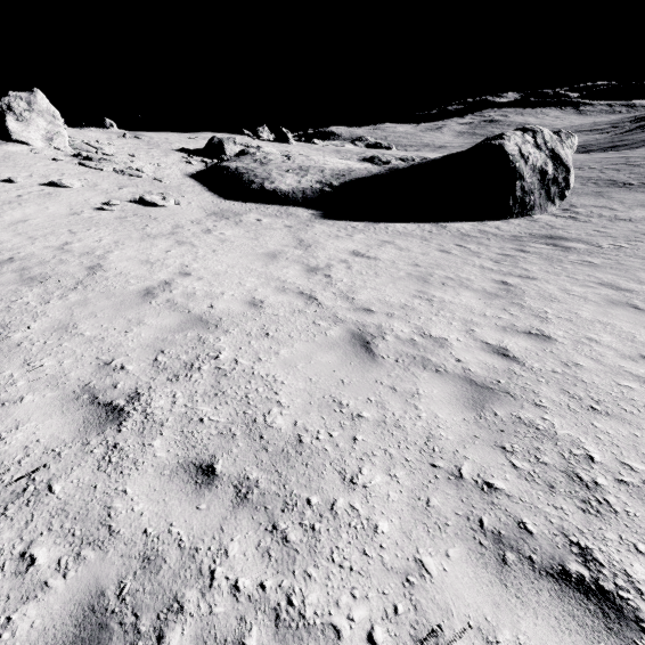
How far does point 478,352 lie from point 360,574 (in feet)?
11.7

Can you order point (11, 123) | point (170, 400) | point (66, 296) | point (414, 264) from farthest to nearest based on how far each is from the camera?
point (11, 123), point (414, 264), point (66, 296), point (170, 400)

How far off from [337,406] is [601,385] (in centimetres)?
323

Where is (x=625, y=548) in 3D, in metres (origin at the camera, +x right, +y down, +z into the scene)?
(2.09, 1.56, 2.45)

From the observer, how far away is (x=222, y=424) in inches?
142

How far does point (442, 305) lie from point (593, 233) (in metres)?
14.2

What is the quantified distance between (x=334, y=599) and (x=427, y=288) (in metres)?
6.56

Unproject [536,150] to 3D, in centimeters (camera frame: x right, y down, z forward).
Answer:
(1325, -1064, 2181)

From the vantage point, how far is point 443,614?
6.95ft

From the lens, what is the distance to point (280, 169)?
2389 cm

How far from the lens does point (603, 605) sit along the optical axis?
2.14 metres

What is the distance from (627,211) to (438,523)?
26.1 metres

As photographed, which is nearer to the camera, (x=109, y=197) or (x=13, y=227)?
(x=13, y=227)

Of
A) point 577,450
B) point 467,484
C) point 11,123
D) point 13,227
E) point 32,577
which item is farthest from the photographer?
point 11,123

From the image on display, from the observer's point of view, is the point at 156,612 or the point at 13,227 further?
the point at 13,227

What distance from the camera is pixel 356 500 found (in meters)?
2.82

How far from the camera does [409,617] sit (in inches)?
83.2

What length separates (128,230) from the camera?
11.9m

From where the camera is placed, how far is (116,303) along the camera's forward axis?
633 cm

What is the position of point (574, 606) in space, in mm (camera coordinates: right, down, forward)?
(1507, 1693, 2142)

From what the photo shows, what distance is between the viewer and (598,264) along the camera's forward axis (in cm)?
1052

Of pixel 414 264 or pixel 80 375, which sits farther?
pixel 414 264

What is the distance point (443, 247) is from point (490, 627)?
1220 centimetres
